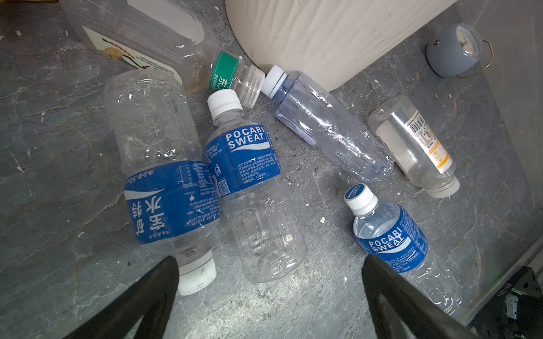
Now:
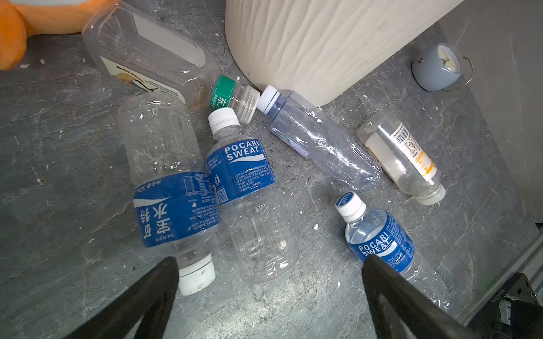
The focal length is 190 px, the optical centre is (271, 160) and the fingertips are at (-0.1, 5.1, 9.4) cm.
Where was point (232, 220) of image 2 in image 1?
[235, 214]
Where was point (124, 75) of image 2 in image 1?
[112, 50]
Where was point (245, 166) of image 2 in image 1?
[249, 155]
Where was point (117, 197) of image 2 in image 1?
[108, 187]
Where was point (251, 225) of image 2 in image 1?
[255, 219]
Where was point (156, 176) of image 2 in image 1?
[148, 165]
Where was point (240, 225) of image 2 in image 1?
[242, 218]
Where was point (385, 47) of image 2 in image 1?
[409, 21]
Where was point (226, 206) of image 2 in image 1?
[228, 199]
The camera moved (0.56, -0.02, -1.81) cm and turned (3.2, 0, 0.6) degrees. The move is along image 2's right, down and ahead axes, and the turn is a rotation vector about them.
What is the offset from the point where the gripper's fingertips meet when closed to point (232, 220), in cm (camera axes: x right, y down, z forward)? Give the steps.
Same point in image 1: (235, 214)
Lens distortion: small
Corrected for the turn = (235, 214) rotated by (-3.2, 0, -0.6) degrees = (235, 226)
Disparity in y = 226 - 220 = 6 px, too small to triangulate
Depth by eye: about 17.3 cm
Right of the camera: about -3.5 cm
Down from the camera: about 5.1 cm
Offset = (right, down, depth) - fingertips = (-3.5, 5.1, 17.3) - (-0.1, 5.1, 9.4) = (-3.4, 0.0, 7.9) cm
Between the fingers? no
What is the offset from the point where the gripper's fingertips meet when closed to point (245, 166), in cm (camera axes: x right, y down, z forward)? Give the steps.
Same point in image 1: (249, 155)
Lens distortion: small
Corrected for the turn = (249, 155) rotated by (-3.2, 0, -0.6) degrees = (249, 166)
Disparity in x = 249 - 245 = 4 px, too small to triangulate
Depth by eye: about 17.3 cm
Right of the camera = (x - centre x) * depth / focal length = (245 - 271) * 17.3 / 190 = -2.4 cm
Down from the camera = (y - centre y) * depth / focal length = (166 - 160) * 17.3 / 190 = 0.5 cm
Offset = (right, down, depth) - fingertips = (-2.4, 0.5, 17.3) - (-0.1, 5.1, 9.4) = (-2.3, -4.6, 7.9) cm
Between the fingers? no
